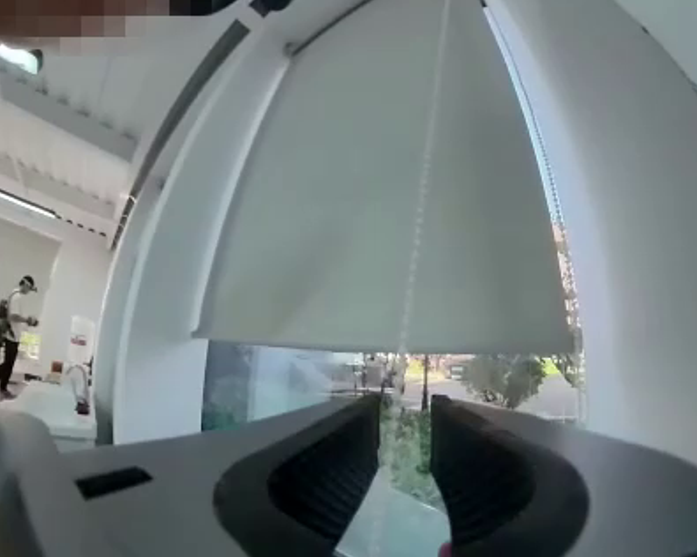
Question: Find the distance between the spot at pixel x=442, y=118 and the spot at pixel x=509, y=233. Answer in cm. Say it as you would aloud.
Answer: twenty-one centimetres

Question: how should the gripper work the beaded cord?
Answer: Close the jaws gently on the cord and pull straight down slowly so it doesn't slip or snag.

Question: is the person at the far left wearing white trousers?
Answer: No, the trousers are black.

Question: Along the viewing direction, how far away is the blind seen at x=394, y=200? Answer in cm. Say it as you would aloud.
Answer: thirty-four centimetres

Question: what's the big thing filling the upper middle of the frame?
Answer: It's a pale roller blind partly lowered over a window.

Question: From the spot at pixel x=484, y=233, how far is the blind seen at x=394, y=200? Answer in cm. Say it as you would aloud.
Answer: fourteen centimetres

